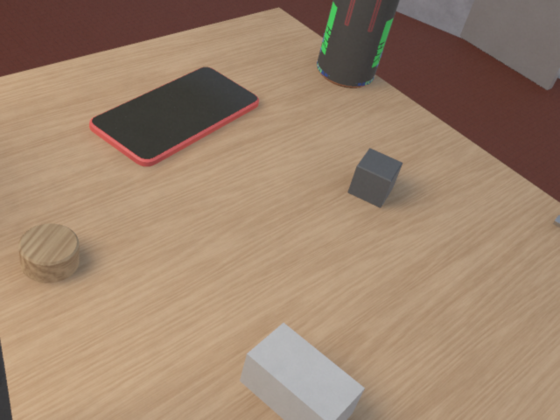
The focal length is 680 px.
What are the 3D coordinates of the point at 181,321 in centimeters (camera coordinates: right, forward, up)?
(-6.9, 47.3, -7.8)

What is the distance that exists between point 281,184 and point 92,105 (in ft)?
0.635

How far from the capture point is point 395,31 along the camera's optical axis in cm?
278.4

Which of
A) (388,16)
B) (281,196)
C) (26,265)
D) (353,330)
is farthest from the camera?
(388,16)

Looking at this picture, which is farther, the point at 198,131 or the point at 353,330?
the point at 198,131

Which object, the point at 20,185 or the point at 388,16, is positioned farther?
the point at 388,16

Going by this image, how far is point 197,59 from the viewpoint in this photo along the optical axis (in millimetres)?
725

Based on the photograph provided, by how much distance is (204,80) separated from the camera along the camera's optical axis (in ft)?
2.237

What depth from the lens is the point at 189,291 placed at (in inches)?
19.42

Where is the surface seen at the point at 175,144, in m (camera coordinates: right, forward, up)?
(-0.092, 0.600, 0.058)

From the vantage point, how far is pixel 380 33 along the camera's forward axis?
0.697 metres

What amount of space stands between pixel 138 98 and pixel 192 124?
61 mm

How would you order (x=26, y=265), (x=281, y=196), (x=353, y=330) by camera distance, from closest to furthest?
1. (x=26, y=265)
2. (x=353, y=330)
3. (x=281, y=196)

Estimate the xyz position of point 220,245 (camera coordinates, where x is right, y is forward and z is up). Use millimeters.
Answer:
(-47, 533, -28)

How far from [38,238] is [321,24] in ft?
7.791

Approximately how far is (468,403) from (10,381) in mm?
301

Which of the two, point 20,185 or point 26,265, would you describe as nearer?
point 26,265

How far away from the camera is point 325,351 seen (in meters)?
0.478

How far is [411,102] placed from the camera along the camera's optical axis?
0.743 m

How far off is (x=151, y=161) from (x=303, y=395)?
259mm

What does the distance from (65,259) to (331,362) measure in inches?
7.65

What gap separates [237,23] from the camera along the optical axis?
31.45 inches

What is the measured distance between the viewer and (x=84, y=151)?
22.94 inches
